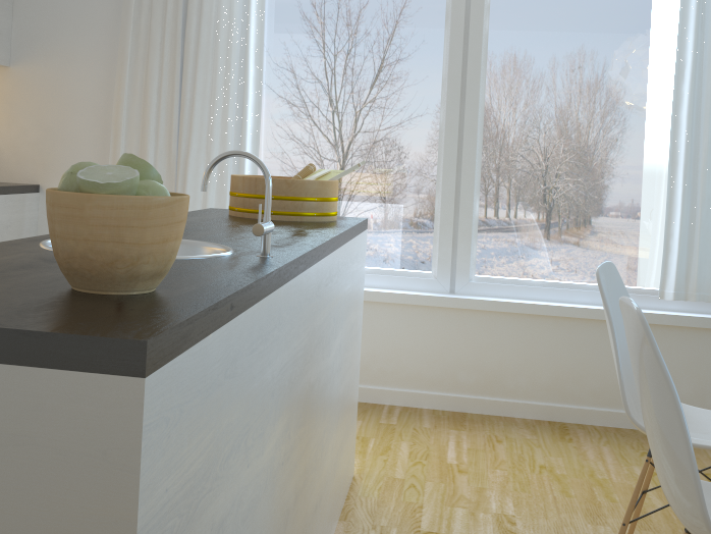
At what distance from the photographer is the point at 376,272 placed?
14.7 feet

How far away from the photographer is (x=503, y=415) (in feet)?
14.4

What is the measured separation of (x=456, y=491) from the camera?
336cm

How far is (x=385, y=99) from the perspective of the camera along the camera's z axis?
4.39 metres

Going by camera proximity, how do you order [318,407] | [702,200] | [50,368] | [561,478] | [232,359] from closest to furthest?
[50,368], [232,359], [318,407], [561,478], [702,200]

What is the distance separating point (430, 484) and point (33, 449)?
2.56 m

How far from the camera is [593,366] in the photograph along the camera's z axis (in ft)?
14.2

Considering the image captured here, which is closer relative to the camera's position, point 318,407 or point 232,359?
point 232,359

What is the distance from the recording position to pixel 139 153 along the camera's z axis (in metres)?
4.40

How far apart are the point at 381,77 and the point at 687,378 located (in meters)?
1.98

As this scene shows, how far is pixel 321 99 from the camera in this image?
443 cm

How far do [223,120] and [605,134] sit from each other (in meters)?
1.82

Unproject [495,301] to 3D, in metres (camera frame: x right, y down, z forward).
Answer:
(0.65, 0.15, 4.30)

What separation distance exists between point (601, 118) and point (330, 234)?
2267mm

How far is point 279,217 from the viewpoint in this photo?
2.94 meters

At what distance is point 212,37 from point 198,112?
14.8 inches

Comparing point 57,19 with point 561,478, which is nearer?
point 561,478

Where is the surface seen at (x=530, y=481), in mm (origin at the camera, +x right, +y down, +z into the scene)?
(647, 790, 3523)

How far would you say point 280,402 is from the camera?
5.91 feet

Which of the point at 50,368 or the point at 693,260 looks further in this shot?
the point at 693,260

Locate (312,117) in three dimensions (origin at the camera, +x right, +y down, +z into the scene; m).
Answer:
(-0.21, -0.74, 4.44)

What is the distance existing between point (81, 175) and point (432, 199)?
330 cm

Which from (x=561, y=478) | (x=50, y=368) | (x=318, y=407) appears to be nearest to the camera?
(x=50, y=368)
